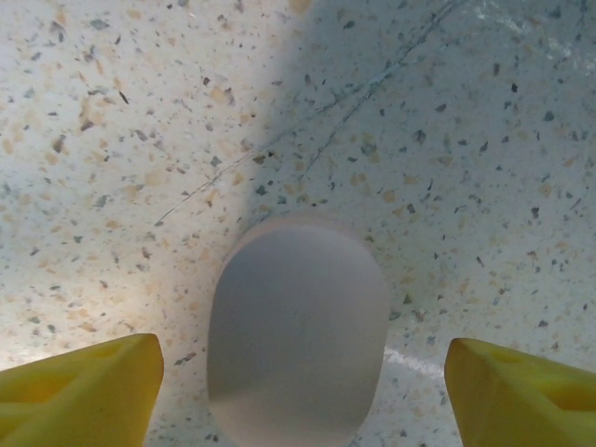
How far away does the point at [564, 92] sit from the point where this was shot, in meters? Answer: About 0.096m
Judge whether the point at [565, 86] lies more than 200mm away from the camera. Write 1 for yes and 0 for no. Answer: 0
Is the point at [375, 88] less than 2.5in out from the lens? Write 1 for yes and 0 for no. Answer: 0
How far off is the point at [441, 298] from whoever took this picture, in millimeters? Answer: About 107mm
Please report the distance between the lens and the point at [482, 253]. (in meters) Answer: About 0.104m
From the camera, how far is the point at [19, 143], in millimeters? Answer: About 91mm
